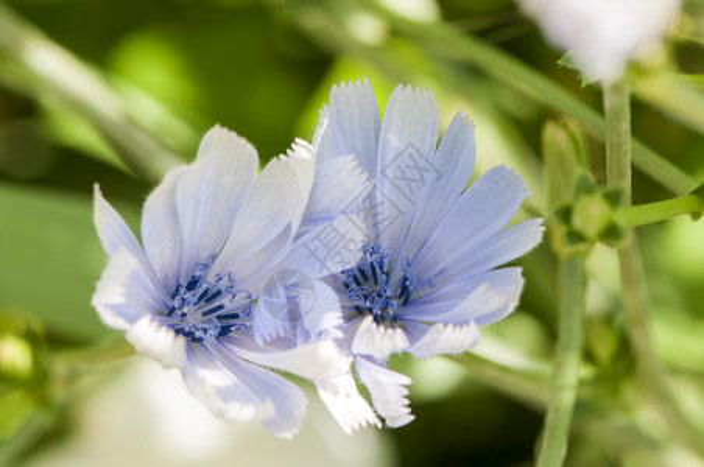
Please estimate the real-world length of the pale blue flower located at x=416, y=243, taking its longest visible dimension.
0.037m, roughly.

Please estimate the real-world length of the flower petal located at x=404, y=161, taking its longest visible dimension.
0.019m, roughly.

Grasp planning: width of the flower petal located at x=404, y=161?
Probably around 0.007m.

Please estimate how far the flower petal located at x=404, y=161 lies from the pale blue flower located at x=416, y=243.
Somewhere around 0.009m.

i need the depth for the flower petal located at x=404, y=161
It's about 0.164m away.

